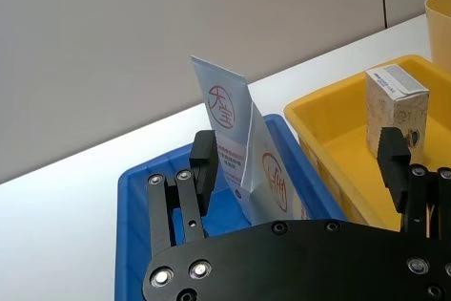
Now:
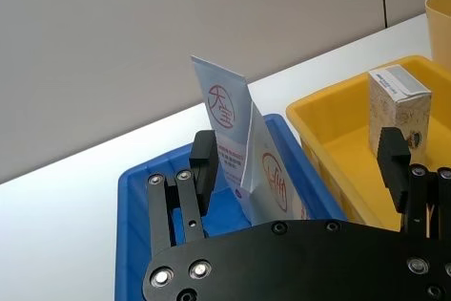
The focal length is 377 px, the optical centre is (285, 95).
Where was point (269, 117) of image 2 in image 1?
[269, 117]
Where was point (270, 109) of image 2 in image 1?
[270, 109]
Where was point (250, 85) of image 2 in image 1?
[250, 85]
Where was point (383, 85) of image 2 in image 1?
[381, 84]
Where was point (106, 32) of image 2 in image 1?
[106, 33]
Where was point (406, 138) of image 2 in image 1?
[405, 136]
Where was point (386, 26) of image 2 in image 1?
[386, 26]
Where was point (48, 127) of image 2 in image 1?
[48, 127]
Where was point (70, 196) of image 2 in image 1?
[70, 196]
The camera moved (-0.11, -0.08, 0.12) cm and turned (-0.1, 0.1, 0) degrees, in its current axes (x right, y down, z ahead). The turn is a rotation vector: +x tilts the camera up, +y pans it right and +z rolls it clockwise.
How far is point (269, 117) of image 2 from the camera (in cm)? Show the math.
Match in image 1: (269, 117)
Lens distortion: small
Corrected for the turn = (269, 117) rotated by (0.1, -0.1, 0) degrees = (268, 116)
Parallax in x = 268 − 269 = -1 px, too small to triangulate
Estimated depth ≈ 39.5 cm
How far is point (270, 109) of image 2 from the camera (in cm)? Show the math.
Match in image 1: (270, 109)
Lens distortion: small
Corrected for the turn = (270, 109) rotated by (0.1, -0.1, 0) degrees = (269, 108)
Parallax in x = 269 − 270 = -1 px, too small to triangulate
Estimated depth ≈ 52.6 cm
